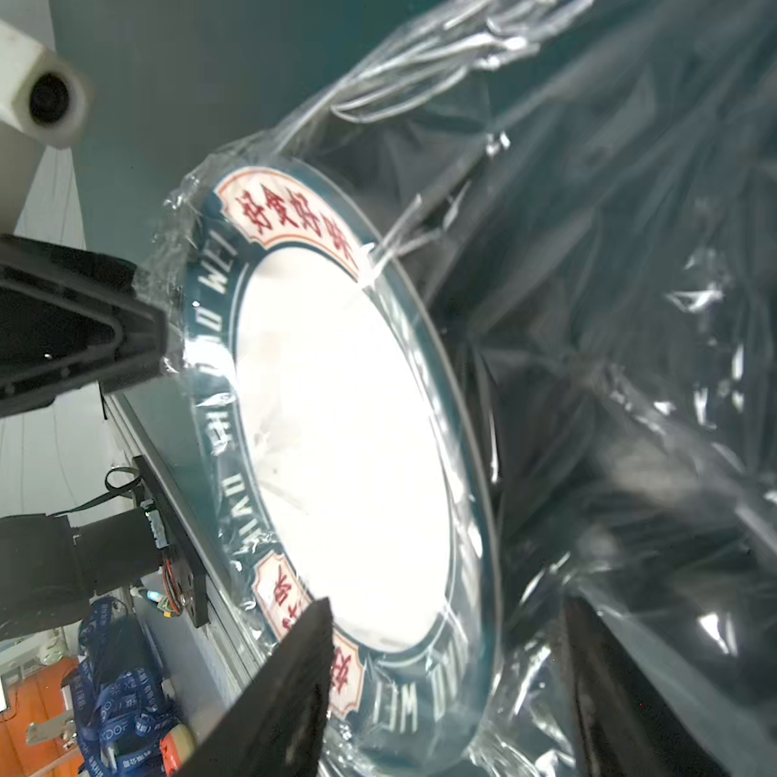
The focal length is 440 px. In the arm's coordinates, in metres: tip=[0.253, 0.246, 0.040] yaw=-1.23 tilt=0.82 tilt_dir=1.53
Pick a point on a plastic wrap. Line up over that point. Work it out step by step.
Plastic wrap: pixel (704, 212)
Spot straight below the gripper: (480, 612)
Error right in the image ≈ 0.033 m
Error up in the image ≈ 0.082 m
Image right, in the arm's axes = (cos(yaw), sin(yaw)) = (cos(-1.23), sin(-1.23)) = (0.334, -0.942)
Image up, in the arm's axes = (-sin(yaw), cos(yaw)) = (0.942, 0.334)
Move = error right × image right + error up × image up = 0.033 × (0.334, -0.942) + 0.082 × (0.942, 0.334) = (0.088, -0.004) m
New position = tip + move = (0.253, 0.246) + (0.088, -0.004) = (0.341, 0.242) m
Length of the move = √(0.088² + (-0.004)²) = 0.088 m
Lined up to begin with (within 0.02 m)? 0.088 ≥ 0.02, so no
